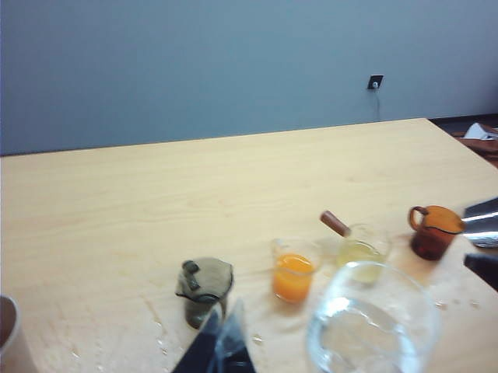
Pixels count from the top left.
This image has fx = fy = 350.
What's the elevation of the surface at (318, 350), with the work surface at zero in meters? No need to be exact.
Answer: It's 0.15 meters up.
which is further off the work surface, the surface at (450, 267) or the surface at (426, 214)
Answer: The surface at (426, 214) is higher.
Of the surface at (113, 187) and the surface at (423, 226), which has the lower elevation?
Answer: The surface at (113, 187) is lower.
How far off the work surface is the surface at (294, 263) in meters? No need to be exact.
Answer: Its height is 0.04 meters.
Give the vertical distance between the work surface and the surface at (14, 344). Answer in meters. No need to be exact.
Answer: It's 0.08 meters up.
